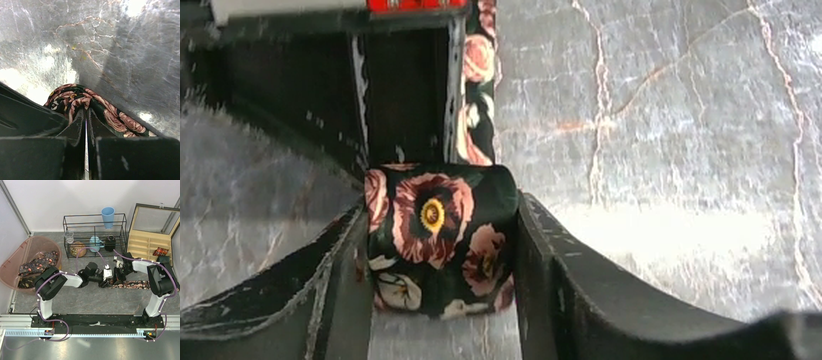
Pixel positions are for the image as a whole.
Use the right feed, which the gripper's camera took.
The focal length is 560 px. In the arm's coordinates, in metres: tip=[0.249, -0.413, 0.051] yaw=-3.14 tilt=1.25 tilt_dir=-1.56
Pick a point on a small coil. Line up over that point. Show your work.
Small coil: pixel (436, 235)
Where the gripper would land: (446, 208)
Offset right in the image ≈ -0.002 m
Offset up in the image ≈ -0.009 m
Image right, in the arm's axes = (cos(yaw), sin(yaw)) = (cos(-3.14), sin(-3.14)) = (-1.000, -0.002)
Image up, in the arm's axes = (-sin(yaw), cos(yaw)) = (0.002, -1.000)
Move = offset right × image right + offset up × image up = -0.002 × (-1.000, -0.002) + (-0.009) × (0.002, -1.000) = (0.002, 0.009) m
New position = tip + move = (0.249, -0.413) + (0.002, 0.009) = (0.251, -0.404) m
Length of the move = √(0.002² + 0.009²) = 0.009 m
Lined up before moving (within 0.02 m)? 0.009 < 0.02, so yes
